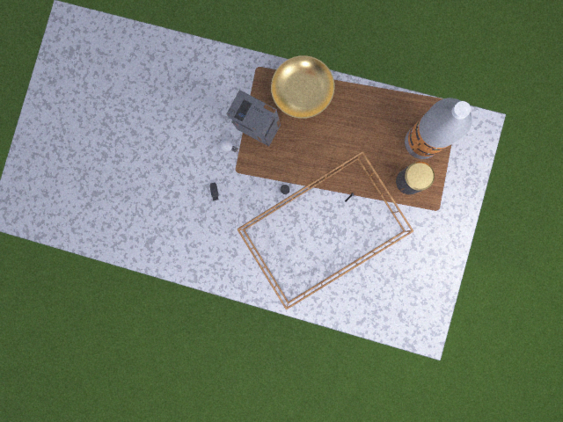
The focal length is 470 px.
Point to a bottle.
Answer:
[439,127]

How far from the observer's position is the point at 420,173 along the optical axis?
1.06m

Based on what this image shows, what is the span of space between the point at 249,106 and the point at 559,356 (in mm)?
1540

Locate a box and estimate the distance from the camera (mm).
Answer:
(254, 118), 1052 mm

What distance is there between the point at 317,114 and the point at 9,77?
1.48 metres

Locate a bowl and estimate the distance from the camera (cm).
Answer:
[303,86], 120.6 cm

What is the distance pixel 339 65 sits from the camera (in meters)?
1.87

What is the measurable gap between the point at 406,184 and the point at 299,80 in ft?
1.27

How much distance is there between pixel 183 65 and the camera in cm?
123.2

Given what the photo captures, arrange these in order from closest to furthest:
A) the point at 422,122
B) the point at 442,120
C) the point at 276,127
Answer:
the point at 442,120
the point at 422,122
the point at 276,127

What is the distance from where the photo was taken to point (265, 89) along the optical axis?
121.5 centimetres

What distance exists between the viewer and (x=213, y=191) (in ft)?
3.94

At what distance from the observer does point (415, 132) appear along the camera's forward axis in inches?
41.98

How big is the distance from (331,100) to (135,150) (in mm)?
520

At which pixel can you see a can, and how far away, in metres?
[415, 178], 1.061 metres

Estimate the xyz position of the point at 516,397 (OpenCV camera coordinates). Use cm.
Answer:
(88.5, 70.3, 177.2)

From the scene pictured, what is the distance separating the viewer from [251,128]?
1.07 meters

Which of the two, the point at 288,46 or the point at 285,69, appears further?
the point at 288,46

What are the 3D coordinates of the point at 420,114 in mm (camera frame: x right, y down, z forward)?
(350, -243, 1189)

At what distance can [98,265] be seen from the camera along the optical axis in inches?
74.46

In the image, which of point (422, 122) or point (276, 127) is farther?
point (276, 127)
